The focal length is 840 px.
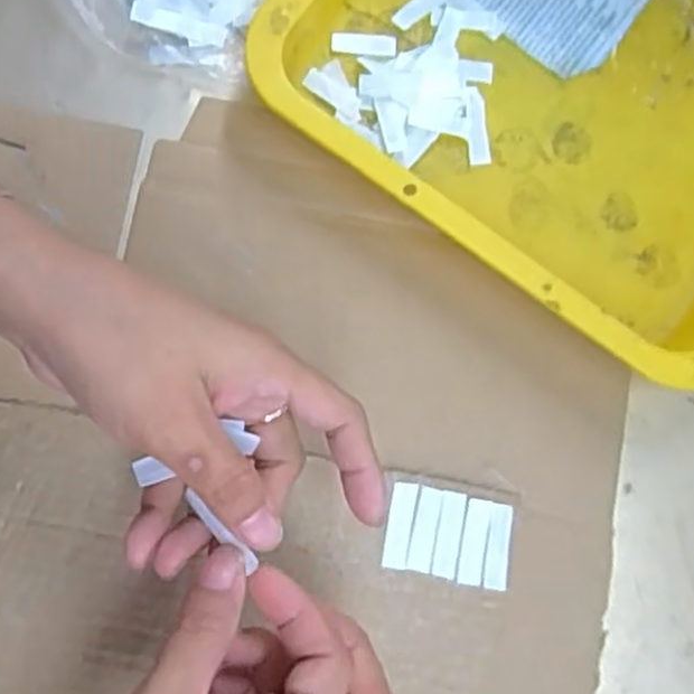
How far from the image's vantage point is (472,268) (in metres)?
0.402

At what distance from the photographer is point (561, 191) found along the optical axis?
40.9 cm

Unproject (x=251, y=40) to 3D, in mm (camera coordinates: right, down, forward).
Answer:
(-43, -136, 360)

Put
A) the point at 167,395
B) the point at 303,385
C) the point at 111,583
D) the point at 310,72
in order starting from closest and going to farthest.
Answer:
1. the point at 167,395
2. the point at 303,385
3. the point at 111,583
4. the point at 310,72

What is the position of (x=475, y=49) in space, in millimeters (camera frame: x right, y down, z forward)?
(61, -145, 409)

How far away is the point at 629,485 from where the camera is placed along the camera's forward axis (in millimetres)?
398

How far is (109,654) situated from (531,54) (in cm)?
34.0

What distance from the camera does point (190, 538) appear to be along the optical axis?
296 millimetres

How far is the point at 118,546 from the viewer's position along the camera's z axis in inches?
14.38

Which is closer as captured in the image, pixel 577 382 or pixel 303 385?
pixel 303 385

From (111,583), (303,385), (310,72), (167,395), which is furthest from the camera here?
(310,72)

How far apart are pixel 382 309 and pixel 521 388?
7.2 centimetres

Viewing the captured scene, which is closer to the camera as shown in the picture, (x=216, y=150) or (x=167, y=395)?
(x=167, y=395)

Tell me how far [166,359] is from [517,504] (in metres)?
0.193

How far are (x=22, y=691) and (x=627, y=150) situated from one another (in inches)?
14.50

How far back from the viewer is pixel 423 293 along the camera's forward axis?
39.9 centimetres

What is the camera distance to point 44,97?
0.389 m

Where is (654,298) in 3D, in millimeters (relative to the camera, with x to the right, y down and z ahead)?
(139, -24, 404)

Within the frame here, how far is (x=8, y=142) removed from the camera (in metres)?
0.384

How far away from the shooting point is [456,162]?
0.403 meters

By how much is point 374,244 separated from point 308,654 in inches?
7.50

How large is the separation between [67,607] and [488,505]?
7.45 inches

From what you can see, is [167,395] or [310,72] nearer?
[167,395]
